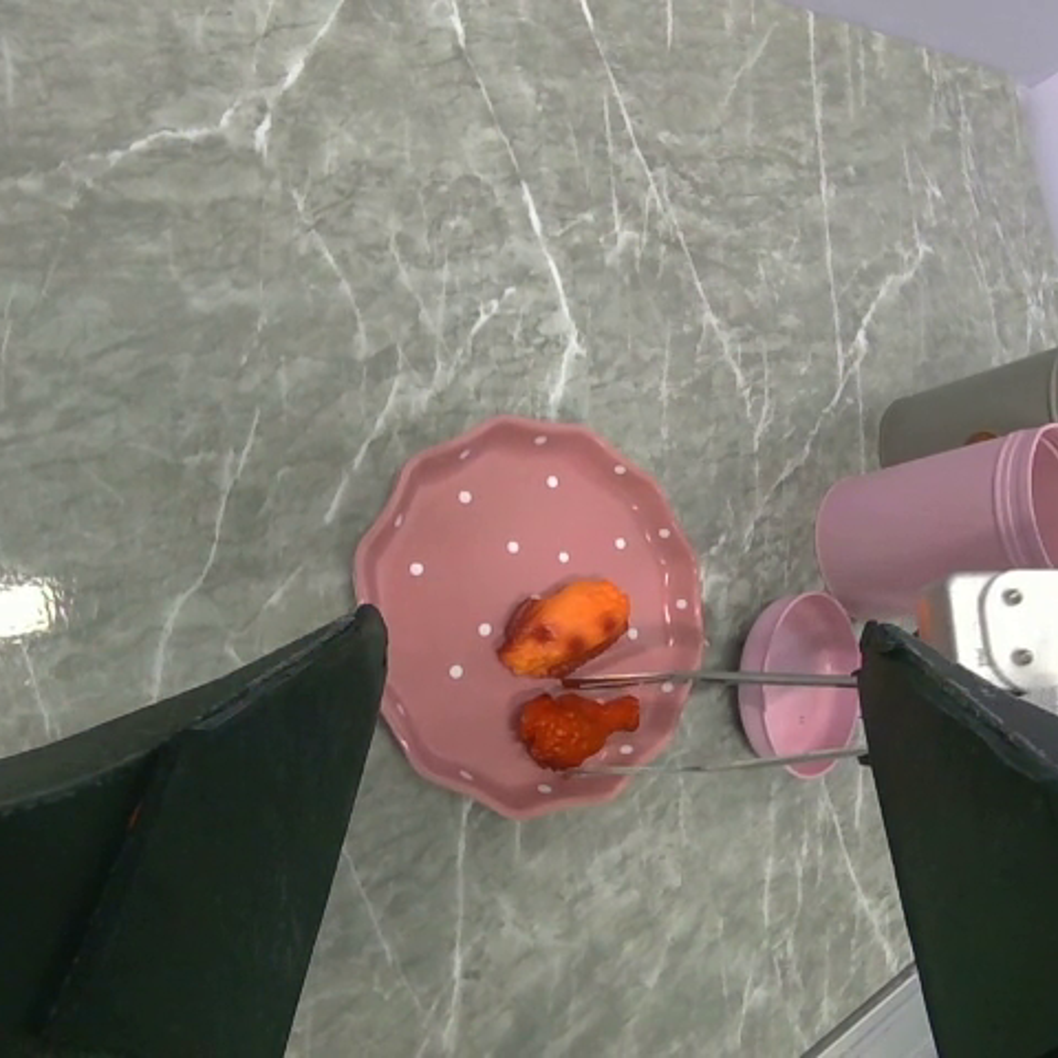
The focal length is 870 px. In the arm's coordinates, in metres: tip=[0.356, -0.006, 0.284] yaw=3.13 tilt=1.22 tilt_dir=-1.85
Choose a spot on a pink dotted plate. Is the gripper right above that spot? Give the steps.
Pink dotted plate: at (516, 508)
Going straight down, the gripper lands at: (258, 700)
Error right in the image ~ 0.110 m
Error up in the image ~ 0.101 m
Image right, in the arm's axes = (cos(yaw), sin(yaw)) = (cos(3.13), sin(3.13)) = (-1.000, 0.012)
Image up, in the arm's axes = (-sin(yaw), cos(yaw)) = (-0.012, -1.000)
Move = error right * image right + error up * image up = 0.110 * (-1.000, 0.012) + 0.101 * (-0.012, -1.000) = (-0.111, -0.100) m
Goal = tip + move = (0.356, -0.006) + (-0.111, -0.100) = (0.245, -0.106) m
Length of the move = sqrt((-0.111)**2 + (-0.100)**2) = 0.149 m
Lined up (within 0.02 m)? 0.149 >= 0.02, so no
